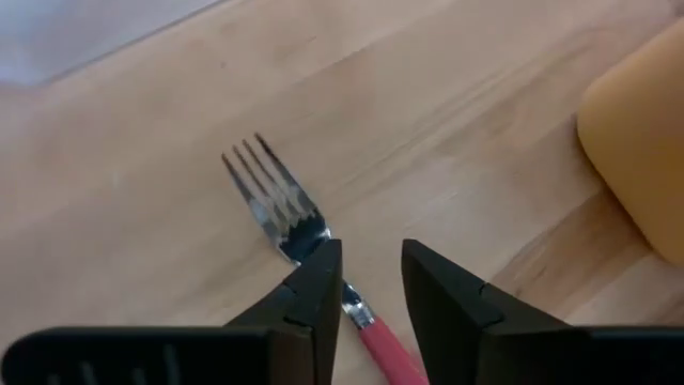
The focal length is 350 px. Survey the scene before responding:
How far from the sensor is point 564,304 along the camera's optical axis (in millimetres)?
185

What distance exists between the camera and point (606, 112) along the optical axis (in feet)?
0.543

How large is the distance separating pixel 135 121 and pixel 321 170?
91mm

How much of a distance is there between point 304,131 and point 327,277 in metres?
0.111

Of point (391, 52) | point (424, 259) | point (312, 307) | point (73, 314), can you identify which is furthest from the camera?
point (391, 52)

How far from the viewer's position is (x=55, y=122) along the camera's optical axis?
15.7 cm

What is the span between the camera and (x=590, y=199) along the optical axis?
0.194m

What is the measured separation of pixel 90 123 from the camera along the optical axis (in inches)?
6.26

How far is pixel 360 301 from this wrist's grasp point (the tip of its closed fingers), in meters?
0.066

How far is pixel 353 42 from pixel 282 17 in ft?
0.127

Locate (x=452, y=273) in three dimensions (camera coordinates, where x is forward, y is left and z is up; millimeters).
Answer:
(80, -25, -18)

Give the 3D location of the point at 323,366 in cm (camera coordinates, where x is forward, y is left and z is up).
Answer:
(6.7, 0.4, -3.3)

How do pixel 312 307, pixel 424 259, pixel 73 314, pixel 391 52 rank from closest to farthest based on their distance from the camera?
pixel 312 307 < pixel 424 259 < pixel 73 314 < pixel 391 52

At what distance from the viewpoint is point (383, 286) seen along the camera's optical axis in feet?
0.562

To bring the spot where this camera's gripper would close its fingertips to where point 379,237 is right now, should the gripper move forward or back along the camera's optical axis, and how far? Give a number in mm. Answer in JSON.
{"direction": "forward", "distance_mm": 64}

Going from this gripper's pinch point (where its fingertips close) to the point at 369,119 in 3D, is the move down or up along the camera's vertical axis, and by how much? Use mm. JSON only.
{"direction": "up", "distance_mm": 59}

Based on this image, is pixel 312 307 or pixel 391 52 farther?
pixel 391 52

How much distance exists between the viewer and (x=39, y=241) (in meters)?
0.150

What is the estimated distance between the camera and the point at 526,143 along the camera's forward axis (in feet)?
0.630

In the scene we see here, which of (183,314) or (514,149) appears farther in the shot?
(514,149)

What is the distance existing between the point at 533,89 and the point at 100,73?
226 mm

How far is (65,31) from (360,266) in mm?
177

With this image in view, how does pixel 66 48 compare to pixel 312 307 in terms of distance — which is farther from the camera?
pixel 66 48

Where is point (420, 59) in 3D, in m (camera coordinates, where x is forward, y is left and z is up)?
(0.188, -0.042, 0.074)

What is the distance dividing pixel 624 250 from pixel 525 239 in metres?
0.062

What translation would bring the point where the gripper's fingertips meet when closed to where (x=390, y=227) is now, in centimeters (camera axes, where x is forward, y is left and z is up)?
(6.6, -1.3, 0.3)

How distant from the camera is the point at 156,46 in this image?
0.167 meters
